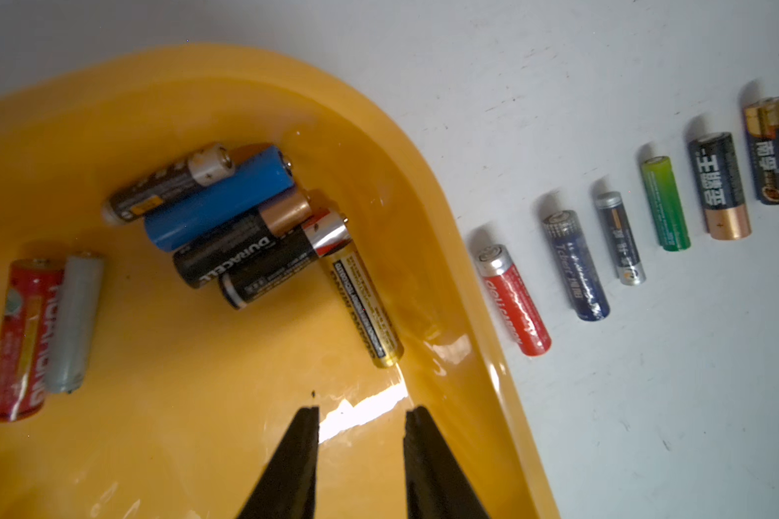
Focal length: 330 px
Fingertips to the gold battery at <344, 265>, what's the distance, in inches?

1.9 inches

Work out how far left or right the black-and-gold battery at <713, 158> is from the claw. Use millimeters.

Right by 165 millimeters

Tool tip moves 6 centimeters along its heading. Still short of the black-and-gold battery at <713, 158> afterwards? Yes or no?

Yes

